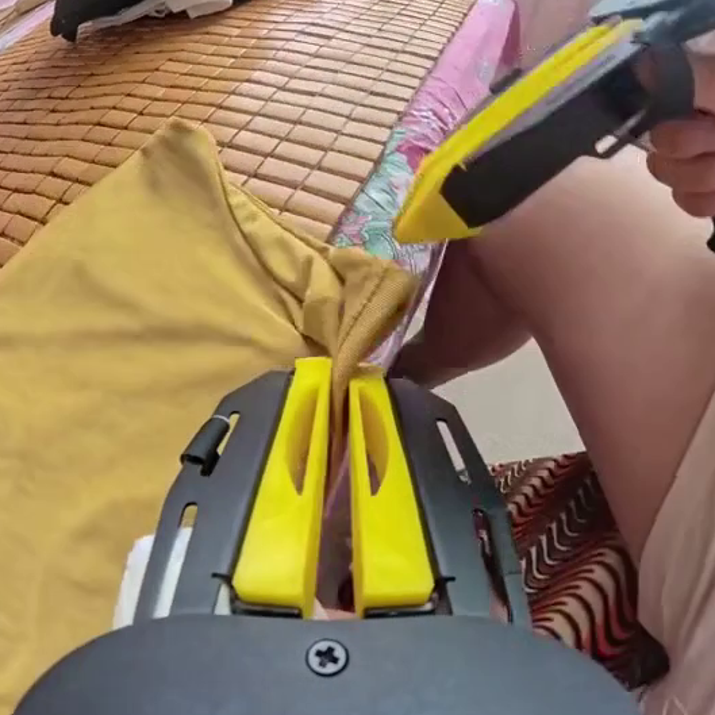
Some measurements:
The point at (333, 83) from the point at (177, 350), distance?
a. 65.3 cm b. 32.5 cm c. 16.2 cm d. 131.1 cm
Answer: b. 32.5 cm
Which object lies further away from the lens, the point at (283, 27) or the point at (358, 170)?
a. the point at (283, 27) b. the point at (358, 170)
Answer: a. the point at (283, 27)
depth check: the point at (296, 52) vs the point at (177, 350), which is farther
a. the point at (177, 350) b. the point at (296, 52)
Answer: b. the point at (296, 52)
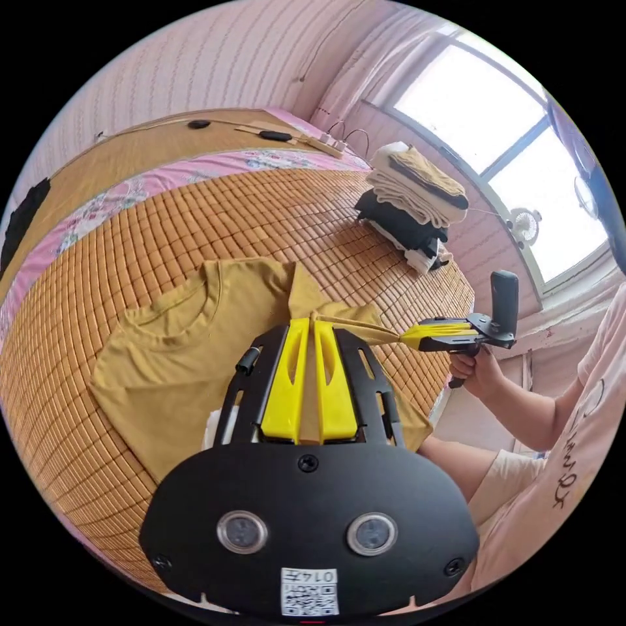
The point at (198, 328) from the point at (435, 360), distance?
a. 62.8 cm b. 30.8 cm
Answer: a. 62.8 cm
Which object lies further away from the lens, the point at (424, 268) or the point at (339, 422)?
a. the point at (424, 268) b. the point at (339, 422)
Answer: a. the point at (424, 268)
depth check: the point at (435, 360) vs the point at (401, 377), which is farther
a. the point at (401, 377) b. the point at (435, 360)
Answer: b. the point at (435, 360)
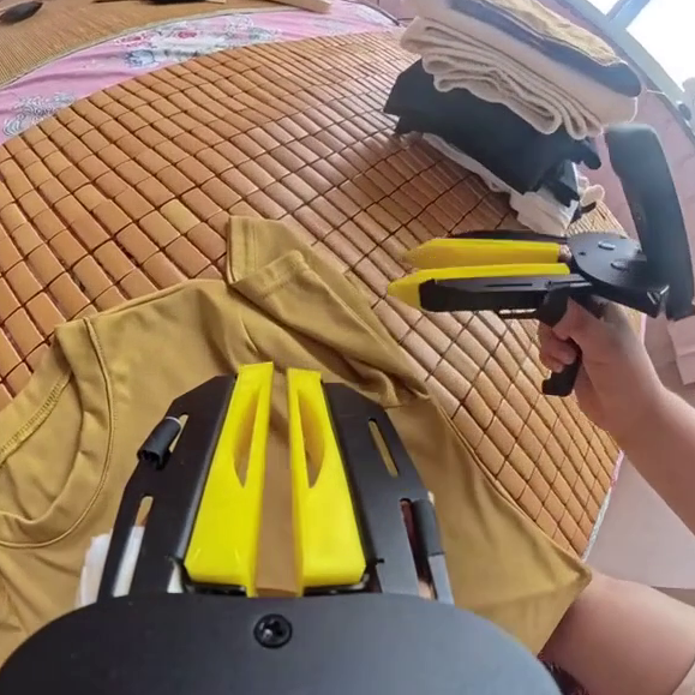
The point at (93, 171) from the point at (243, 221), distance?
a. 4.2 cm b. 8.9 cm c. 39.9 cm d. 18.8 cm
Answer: d. 18.8 cm
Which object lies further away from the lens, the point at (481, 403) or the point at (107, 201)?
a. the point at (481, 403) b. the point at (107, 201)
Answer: a. the point at (481, 403)
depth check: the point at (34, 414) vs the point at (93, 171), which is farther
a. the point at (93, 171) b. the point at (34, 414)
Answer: a. the point at (93, 171)
